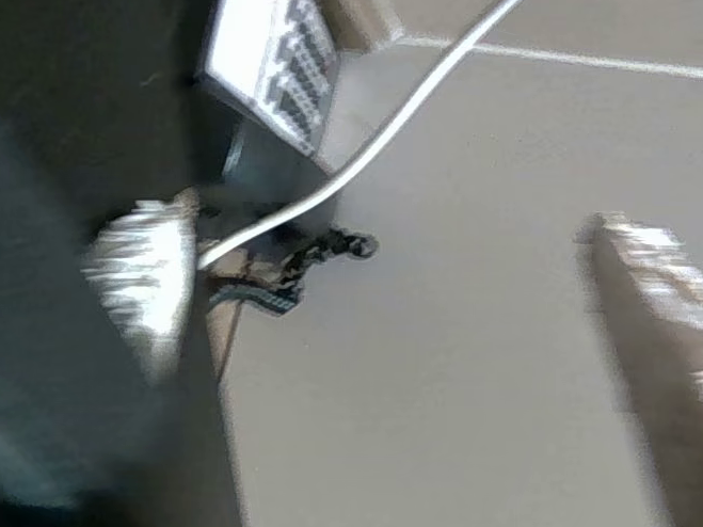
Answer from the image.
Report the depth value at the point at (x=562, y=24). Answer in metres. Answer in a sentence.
Seen from the camera, the point at (x=562, y=24) lies at a depth of 0.419 metres.

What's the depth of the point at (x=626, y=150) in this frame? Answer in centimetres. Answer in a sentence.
From where the picture was taken, the point at (x=626, y=150) is about 42.0 centimetres away.

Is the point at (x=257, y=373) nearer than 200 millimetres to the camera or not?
no

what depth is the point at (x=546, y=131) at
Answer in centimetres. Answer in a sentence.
The distance from the camera to the point at (x=546, y=131) is 43.0 centimetres.

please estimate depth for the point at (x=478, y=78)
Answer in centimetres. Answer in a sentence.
The distance between the lens and the point at (x=478, y=78) is 44.7 centimetres.

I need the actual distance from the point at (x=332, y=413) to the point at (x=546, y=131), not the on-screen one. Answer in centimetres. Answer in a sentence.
The distance of the point at (x=332, y=413) from the point at (x=546, y=131) is about 22.0 centimetres.

